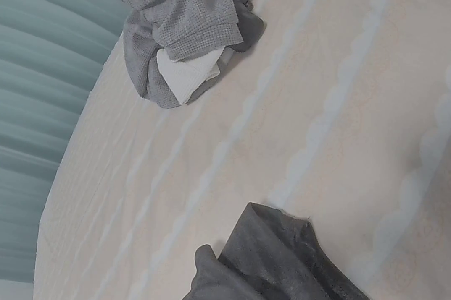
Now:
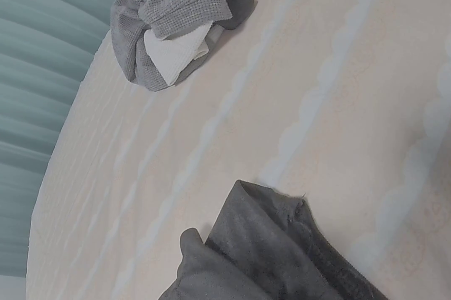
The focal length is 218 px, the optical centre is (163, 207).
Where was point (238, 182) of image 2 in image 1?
[249, 205]
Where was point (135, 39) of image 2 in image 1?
[148, 58]
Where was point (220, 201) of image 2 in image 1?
[232, 219]
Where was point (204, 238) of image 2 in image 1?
[217, 254]
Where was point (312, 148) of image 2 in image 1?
[316, 174]
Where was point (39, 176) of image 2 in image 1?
[47, 183]
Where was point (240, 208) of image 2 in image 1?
[251, 229]
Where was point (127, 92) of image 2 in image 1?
[139, 107]
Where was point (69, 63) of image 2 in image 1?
[77, 72]
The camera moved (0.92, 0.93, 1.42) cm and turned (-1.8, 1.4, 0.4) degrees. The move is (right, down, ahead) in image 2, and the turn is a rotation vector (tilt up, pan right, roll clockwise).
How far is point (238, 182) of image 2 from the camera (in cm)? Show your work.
Same point in image 1: (249, 205)
Lens distortion: small
Corrected for the turn = (249, 205) rotated by (1.8, -1.4, -0.4) degrees = (243, 198)
Parallax in y = 198 - 182 = 16 px
Pixels from centre = 198 - 207 = -9 px
Depth = (focal length · move down - pixels from centre · move ahead) / parallax = (218 · 0.93 - (-9) · 1.42) / 16 = (202.74 - (-12.78)) / 16 = 215.52 / 16 = 13.5 cm
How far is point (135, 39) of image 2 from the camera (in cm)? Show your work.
Same point in image 1: (148, 58)
Lens distortion: too large to triangulate
Depth ≈ 26.1 cm
